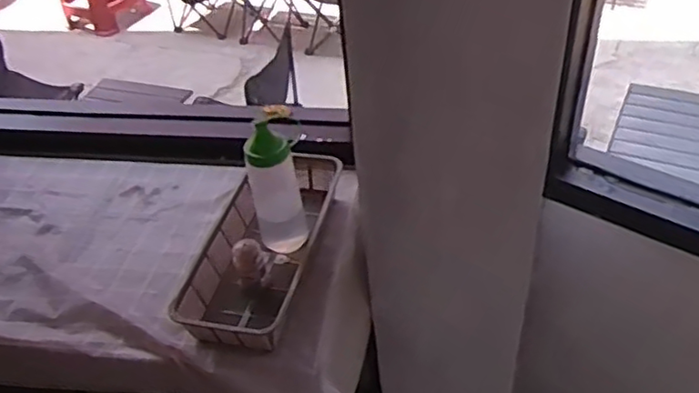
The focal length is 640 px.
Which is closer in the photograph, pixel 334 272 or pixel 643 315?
pixel 334 272

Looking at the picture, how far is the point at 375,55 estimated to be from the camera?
2.391 ft

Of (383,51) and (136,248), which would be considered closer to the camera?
(383,51)

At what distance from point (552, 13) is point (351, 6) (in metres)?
0.214

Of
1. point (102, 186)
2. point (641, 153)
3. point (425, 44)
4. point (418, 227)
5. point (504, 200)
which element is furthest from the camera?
point (641, 153)

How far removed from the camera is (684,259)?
1.087 meters

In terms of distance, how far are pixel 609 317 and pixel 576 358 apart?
0.102m

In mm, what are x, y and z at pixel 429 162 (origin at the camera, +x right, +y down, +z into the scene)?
(102, -44, 816)

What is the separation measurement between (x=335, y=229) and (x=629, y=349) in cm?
59.7

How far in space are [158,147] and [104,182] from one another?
0.120 m

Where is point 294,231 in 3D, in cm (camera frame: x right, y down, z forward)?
(-8.2, 5.2, 95.6)

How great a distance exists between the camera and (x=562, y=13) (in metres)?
0.634

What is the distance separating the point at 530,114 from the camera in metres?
0.720

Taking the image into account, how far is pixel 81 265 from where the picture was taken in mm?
982

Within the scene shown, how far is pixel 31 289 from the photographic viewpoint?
952 mm

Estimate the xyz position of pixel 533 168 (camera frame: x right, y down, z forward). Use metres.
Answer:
(0.220, -0.033, 0.762)

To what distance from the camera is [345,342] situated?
90.2 cm

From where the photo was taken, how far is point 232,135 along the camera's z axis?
1.157m

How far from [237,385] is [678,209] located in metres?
0.659

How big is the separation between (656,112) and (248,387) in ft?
4.317

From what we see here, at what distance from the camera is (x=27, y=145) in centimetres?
122.2

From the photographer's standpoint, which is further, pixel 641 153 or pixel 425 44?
pixel 641 153

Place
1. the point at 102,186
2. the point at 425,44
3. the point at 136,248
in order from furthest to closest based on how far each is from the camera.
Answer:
the point at 102,186 > the point at 136,248 > the point at 425,44
